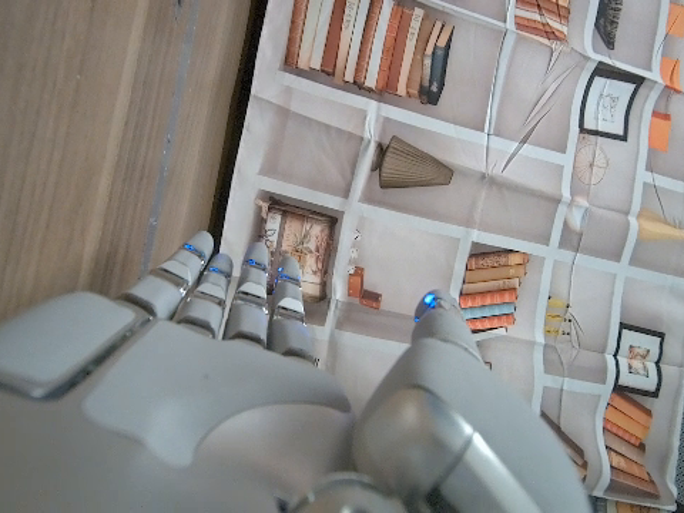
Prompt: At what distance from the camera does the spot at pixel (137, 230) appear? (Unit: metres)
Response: 0.215m

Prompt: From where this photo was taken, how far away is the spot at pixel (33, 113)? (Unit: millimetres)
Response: 108mm

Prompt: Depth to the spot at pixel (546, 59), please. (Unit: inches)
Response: 22.9in

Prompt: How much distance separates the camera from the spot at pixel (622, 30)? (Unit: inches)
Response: 24.6in

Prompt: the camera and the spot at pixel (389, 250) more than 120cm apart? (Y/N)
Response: N

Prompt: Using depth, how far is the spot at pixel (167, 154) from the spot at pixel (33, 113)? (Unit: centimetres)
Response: 14.3cm

